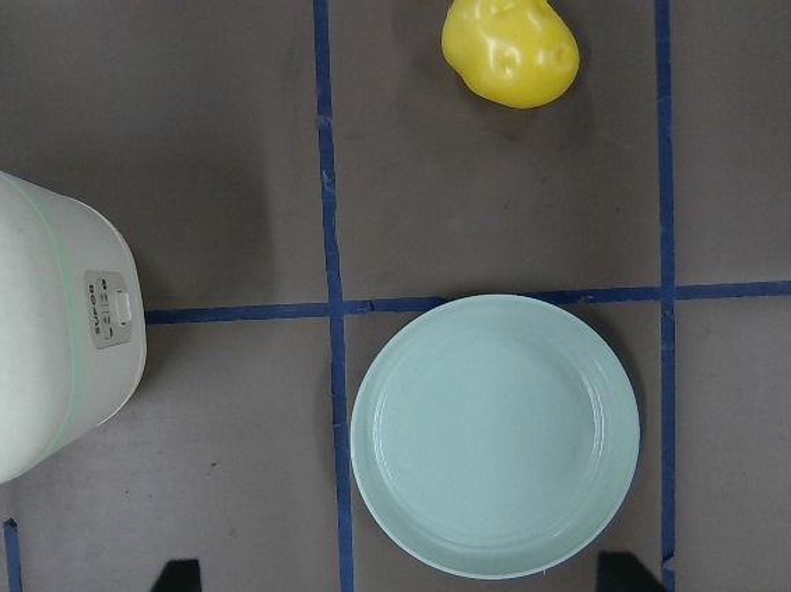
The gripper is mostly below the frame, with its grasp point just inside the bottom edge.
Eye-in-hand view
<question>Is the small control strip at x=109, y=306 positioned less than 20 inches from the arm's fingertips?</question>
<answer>Yes</answer>
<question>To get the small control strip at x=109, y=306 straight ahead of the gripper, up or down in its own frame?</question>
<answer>Up</answer>
